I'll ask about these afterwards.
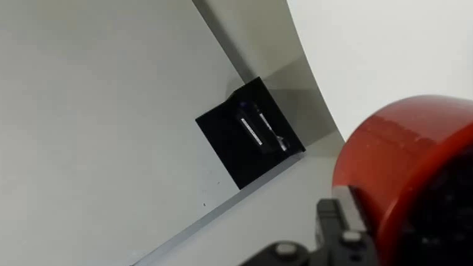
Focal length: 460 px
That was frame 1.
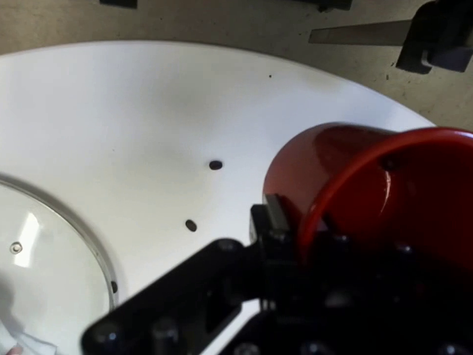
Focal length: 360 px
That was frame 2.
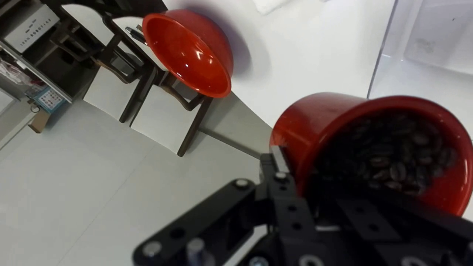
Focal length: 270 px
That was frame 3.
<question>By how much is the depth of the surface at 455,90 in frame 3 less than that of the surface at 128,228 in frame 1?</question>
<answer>86.5 centimeters</answer>
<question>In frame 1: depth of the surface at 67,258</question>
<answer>About 109.2 centimeters</answer>
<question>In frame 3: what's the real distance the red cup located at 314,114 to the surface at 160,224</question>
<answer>About 118.9 centimeters</answer>
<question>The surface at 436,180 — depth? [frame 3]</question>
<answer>About 14.9 centimeters</answer>
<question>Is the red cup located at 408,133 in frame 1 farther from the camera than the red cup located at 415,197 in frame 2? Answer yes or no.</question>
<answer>No</answer>
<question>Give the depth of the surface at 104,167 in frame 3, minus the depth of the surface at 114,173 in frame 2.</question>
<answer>104.3 centimeters</answer>
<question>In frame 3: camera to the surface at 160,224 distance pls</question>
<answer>About 119.4 centimeters</answer>
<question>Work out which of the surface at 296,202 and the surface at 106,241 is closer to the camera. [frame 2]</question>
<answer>The surface at 296,202</answer>
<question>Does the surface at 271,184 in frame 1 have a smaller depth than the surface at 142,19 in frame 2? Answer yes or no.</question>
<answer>No</answer>
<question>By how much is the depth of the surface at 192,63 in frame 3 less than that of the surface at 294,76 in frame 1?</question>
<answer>72.8 centimeters</answer>
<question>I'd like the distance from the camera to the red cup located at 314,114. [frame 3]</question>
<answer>About 14.4 centimeters</answer>
